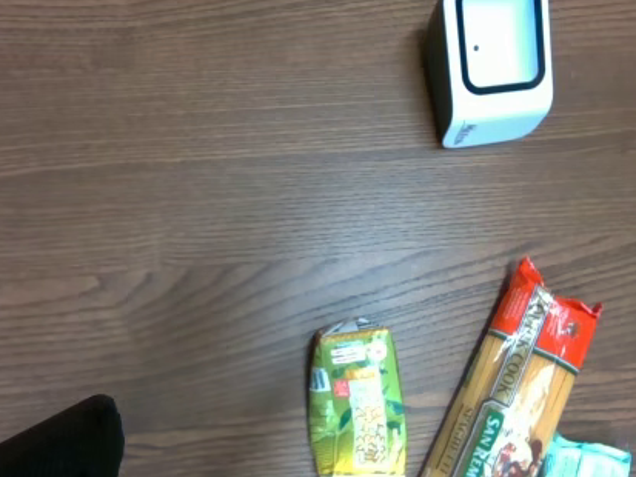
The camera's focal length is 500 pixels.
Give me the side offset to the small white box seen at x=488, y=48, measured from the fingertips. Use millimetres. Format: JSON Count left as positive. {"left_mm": -88}
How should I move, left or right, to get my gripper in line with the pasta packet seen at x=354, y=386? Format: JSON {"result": "left"}
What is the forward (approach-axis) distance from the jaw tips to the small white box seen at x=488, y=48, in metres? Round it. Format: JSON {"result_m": 0.35}
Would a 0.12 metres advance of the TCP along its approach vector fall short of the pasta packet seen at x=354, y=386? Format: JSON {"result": true}
